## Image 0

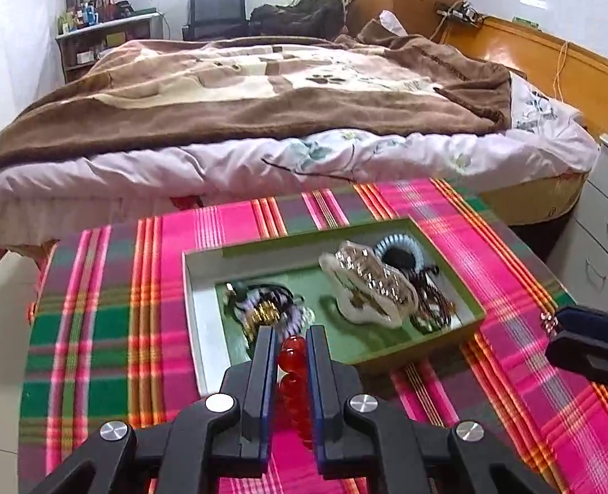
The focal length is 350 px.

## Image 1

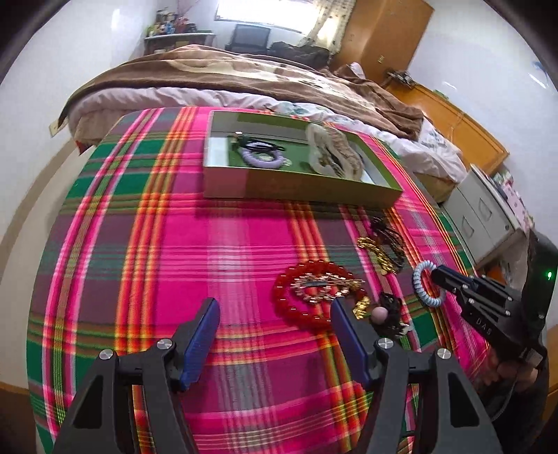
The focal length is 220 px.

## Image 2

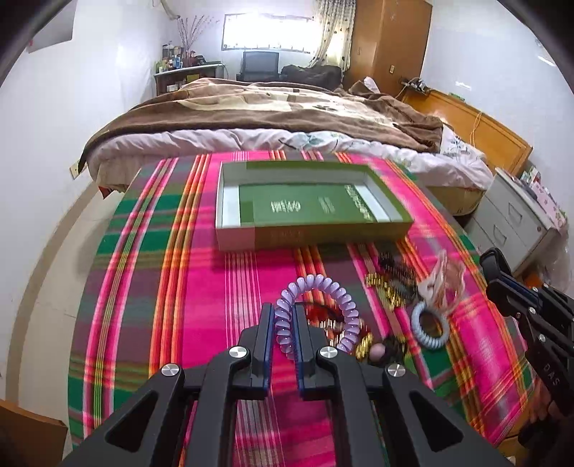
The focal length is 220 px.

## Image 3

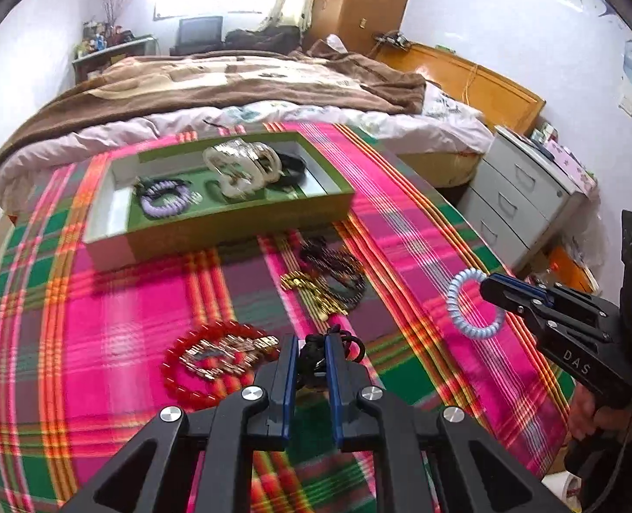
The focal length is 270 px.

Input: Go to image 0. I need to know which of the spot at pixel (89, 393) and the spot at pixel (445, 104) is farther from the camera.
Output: spot at pixel (445, 104)
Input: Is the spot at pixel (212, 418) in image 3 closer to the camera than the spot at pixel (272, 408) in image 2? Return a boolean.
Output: true
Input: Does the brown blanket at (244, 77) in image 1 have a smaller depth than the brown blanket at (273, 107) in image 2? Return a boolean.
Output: true
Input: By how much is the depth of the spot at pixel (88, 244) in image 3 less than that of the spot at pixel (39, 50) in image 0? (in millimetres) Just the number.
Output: 1271
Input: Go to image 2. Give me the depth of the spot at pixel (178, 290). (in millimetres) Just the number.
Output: 195
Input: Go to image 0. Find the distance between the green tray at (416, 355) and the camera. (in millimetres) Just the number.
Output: 264
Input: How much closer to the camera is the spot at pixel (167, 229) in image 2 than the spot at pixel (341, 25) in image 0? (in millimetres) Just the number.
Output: 1975
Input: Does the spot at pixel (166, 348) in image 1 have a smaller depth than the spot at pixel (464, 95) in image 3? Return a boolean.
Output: true
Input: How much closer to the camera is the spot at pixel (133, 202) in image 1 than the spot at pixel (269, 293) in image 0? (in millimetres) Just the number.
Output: 129
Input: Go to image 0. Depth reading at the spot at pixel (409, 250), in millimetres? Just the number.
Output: 341
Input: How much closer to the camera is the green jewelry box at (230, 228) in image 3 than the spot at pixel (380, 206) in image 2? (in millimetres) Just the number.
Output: 107
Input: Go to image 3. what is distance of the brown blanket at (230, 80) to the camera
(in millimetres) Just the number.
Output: 788
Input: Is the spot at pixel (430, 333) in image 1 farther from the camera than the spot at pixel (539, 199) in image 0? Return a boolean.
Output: false
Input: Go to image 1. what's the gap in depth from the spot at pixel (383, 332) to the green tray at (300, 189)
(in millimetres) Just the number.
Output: 64
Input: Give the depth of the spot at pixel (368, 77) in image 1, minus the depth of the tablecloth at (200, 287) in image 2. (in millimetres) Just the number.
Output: 1292
